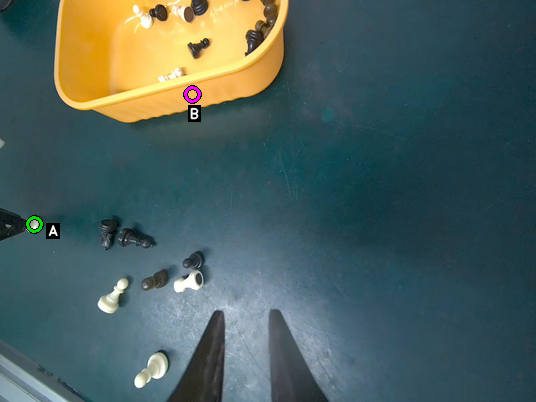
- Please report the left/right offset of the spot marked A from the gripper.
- left 28.3cm
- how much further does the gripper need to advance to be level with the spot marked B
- 16.8cm
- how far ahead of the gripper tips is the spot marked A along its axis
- 19.6cm
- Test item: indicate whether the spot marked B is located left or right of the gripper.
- left
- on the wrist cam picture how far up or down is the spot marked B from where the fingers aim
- up 7.4cm
